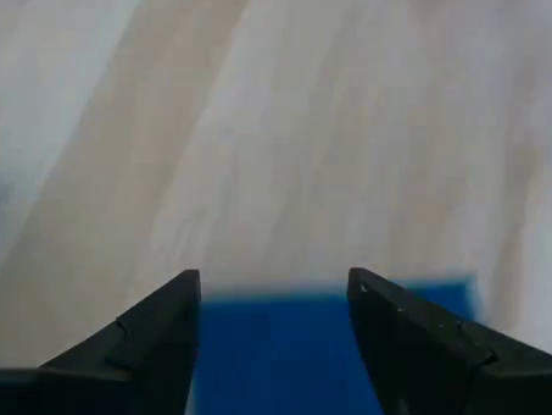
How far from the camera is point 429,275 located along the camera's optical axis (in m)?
0.17

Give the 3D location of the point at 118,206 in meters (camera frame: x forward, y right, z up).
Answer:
(0.153, -0.063, 0.000)

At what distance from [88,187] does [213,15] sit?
0.10m

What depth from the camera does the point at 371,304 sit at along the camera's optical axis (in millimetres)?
92

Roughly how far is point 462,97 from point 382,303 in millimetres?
151

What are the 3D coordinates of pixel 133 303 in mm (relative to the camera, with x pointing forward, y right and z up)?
(144, -54, -36)

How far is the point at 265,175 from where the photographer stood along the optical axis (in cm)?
16.9

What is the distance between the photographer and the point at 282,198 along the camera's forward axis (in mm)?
167

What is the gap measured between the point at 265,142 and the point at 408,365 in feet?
0.38

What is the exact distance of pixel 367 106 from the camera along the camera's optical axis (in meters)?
0.19

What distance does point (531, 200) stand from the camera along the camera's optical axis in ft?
0.62

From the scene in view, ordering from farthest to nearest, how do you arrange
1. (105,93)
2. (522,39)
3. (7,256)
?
(522,39), (105,93), (7,256)

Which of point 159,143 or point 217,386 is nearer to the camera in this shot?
point 217,386

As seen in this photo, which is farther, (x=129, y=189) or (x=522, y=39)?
(x=522, y=39)

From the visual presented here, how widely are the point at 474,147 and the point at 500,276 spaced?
6.0cm

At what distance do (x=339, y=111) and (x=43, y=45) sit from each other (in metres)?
0.14

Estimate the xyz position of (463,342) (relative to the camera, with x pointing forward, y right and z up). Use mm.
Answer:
(67, 30, -22)

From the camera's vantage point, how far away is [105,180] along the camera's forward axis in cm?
15.5

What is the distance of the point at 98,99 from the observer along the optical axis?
165mm

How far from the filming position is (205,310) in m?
0.15

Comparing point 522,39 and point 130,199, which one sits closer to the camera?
point 130,199

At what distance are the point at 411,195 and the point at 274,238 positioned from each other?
0.211 ft

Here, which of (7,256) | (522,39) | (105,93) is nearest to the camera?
(7,256)
